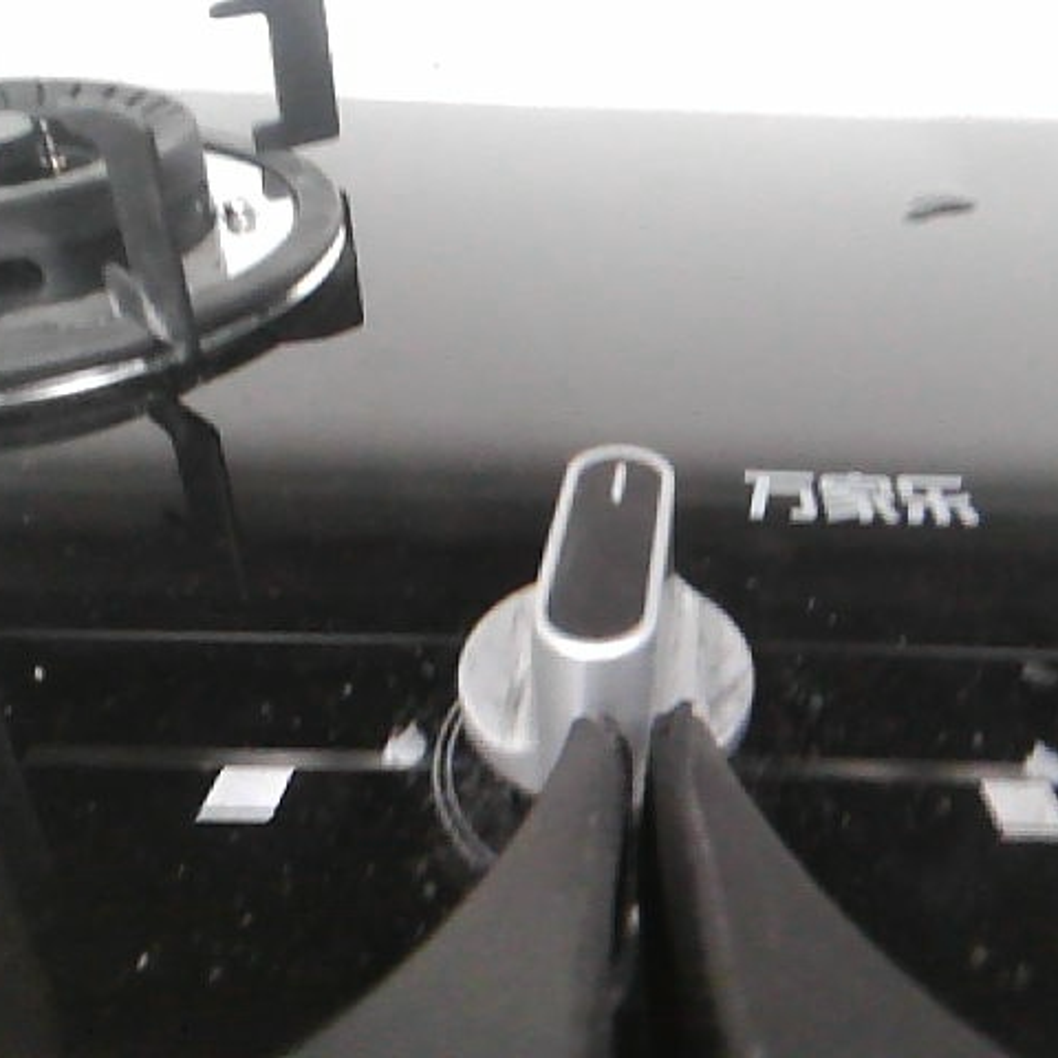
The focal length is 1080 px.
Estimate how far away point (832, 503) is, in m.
0.231
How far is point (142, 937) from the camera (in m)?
0.143
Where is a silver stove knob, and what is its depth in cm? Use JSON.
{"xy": [611, 640], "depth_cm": 12.9}
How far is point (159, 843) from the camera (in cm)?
15.5
